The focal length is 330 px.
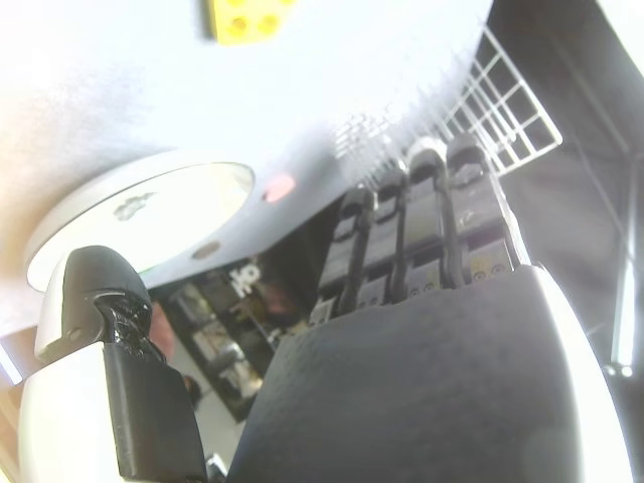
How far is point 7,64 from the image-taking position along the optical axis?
0.109 metres

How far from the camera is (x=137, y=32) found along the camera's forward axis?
128mm

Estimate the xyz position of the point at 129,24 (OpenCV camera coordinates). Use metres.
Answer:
(-0.082, -0.088, 0.123)

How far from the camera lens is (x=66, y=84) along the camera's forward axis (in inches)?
5.10

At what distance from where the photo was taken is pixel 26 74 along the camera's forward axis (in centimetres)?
11.6

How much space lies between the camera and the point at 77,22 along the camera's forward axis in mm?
111

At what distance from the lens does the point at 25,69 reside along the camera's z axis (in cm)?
11.4

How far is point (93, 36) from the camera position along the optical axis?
119mm

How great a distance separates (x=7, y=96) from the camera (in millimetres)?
119

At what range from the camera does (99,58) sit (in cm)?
12.8

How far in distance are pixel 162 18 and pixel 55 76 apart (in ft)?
0.153

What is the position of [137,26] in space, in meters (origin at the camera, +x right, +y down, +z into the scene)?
(-0.080, -0.089, 0.126)

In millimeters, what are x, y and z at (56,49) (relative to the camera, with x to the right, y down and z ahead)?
(-103, -74, 115)

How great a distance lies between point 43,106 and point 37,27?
0.125ft
